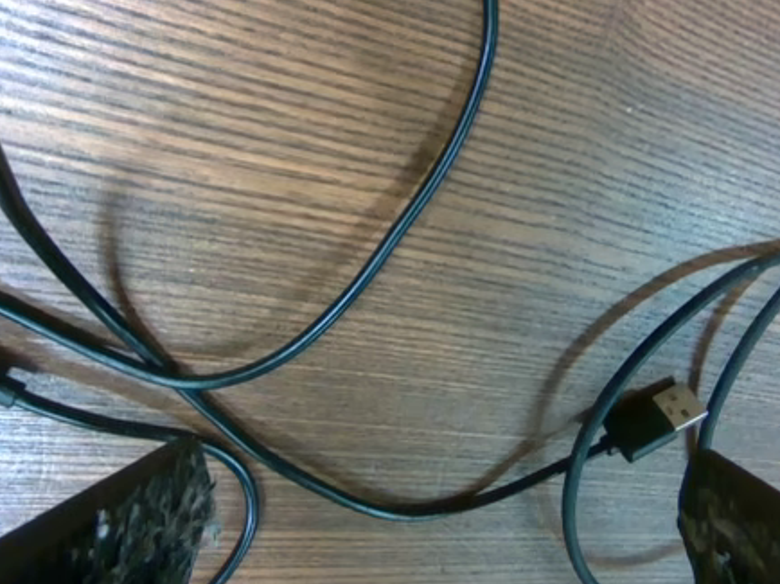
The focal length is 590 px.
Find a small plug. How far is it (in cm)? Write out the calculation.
Position in the image: (660, 410)
Edge pixels: (608, 441), (694, 393)
Size in pixels = sqrt((694 - 608)**2 + (441 - 393)**2) = 98 px
Actual size ~ 3.1 cm
Depth = focal length * actual size / size in pixels = 590 * 3.1 / 98 = 18.7 cm
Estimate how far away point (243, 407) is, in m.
0.141
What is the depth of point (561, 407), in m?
0.170
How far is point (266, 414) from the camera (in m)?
0.143
